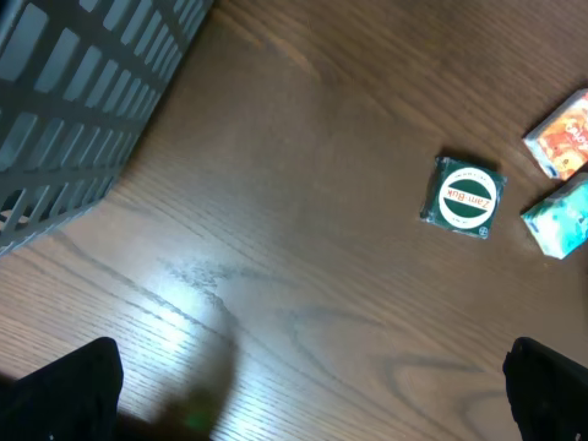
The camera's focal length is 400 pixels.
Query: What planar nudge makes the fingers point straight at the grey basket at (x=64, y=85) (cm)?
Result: 10.8 cm left, then 5.0 cm up
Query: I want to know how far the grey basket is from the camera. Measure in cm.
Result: 17.3 cm
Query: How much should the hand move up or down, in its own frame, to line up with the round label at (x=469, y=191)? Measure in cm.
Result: 6.3 cm down
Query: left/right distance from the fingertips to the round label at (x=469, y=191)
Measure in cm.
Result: 14.6 cm right
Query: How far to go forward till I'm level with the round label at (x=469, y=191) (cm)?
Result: 26.8 cm
